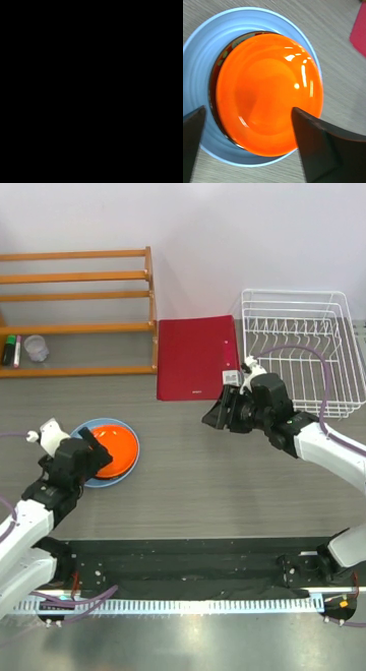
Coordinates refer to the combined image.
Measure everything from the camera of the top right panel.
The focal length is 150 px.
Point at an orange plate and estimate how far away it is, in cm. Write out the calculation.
Position in the image: (268, 89)
Endpoints: (234, 140), (301, 47)
Size in pixels = sqrt((301 - 234)**2 + (140 - 47)**2) = 115 px
Real size ~ 13.9 cm
Distance = focal length * real size / size in pixels = 150 * 13.9 / 115 = 18.1 cm
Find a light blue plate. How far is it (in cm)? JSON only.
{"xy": [194, 76], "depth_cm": 17.5}
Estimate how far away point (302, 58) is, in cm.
19.5
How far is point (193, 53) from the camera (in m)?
0.168
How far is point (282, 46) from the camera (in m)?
0.187
